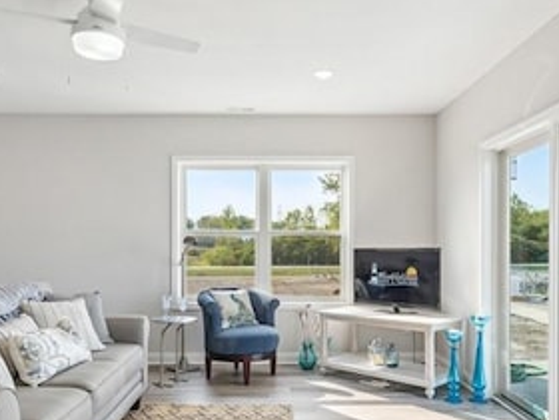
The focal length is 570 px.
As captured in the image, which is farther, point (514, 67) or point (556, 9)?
point (514, 67)

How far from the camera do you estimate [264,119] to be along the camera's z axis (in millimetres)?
6019

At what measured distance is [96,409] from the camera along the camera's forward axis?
289 centimetres

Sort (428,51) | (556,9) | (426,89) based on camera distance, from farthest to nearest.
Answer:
(426,89)
(428,51)
(556,9)

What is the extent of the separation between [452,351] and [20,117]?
15.7 feet

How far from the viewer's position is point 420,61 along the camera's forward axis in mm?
4251

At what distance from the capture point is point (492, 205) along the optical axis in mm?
4616

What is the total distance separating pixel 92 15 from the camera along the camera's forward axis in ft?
9.88

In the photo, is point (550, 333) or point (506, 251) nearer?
point (550, 333)

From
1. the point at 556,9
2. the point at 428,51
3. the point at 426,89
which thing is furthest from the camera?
the point at 426,89

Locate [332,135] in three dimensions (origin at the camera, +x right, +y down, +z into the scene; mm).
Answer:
(554, -759, 6017)

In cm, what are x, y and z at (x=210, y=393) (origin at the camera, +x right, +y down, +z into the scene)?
(-58, 155, 464)

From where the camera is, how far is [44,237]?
5861 mm

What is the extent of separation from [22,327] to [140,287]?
2.60 meters

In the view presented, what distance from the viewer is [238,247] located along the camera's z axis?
6104mm

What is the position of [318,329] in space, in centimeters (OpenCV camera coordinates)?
(41, 125, 579)

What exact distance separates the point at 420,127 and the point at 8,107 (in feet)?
13.5

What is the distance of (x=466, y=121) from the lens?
5.07 metres

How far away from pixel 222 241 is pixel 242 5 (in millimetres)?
3183

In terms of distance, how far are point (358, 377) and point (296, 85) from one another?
2.71 metres

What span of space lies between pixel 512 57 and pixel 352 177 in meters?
2.20

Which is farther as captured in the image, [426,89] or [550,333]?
[426,89]

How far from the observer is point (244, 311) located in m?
5.41
